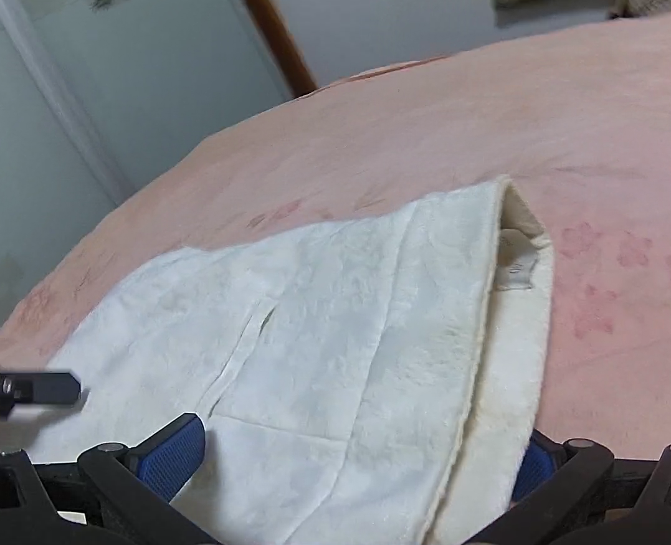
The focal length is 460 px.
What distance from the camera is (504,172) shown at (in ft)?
0.89

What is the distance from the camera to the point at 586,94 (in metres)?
0.31

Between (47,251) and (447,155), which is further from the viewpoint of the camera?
(47,251)

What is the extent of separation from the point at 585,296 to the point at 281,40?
165.8cm

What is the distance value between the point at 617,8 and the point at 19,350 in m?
1.37

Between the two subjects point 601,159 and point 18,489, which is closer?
point 18,489

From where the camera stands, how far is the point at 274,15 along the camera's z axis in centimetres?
150.4

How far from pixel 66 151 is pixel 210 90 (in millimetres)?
528

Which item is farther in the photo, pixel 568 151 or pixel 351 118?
pixel 351 118

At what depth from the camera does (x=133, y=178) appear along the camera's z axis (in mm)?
1163

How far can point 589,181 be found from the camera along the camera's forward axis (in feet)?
0.73

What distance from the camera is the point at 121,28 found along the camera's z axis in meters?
1.12

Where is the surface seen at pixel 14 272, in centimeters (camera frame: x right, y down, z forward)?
(-75.8, -1.8, 90.0)

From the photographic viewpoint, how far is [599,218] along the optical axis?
198 millimetres

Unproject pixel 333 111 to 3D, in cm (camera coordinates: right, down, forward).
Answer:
(-0.5, -20.9, 57.4)

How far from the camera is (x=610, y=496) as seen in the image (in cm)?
7.4

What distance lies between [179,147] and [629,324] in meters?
1.33
